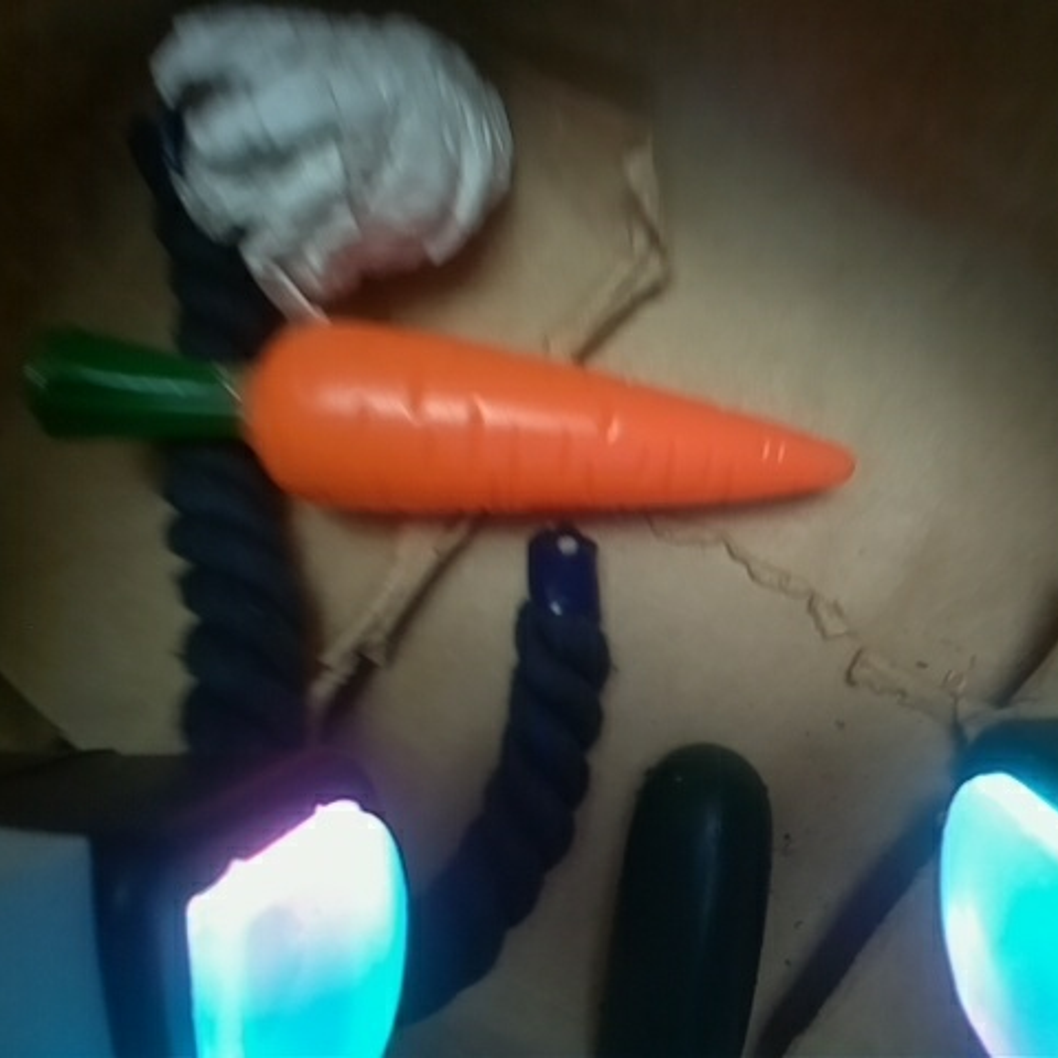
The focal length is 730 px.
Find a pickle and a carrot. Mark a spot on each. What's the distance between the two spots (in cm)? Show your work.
Pickle: pixel (686, 904), depth ≈ 12.8 cm
Carrot: pixel (536, 441), depth ≈ 11.9 cm
Offset in the image plane ≈ 8.5 cm
Depth offset = 12.8 - 11.9 = 0.9 cm
Total distance = √(offset in the image plane² + depth offset²) = √(8.5² + 0.9²) = 8.5 cm
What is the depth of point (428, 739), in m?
0.151
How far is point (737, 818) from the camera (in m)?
0.132
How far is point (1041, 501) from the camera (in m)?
0.148
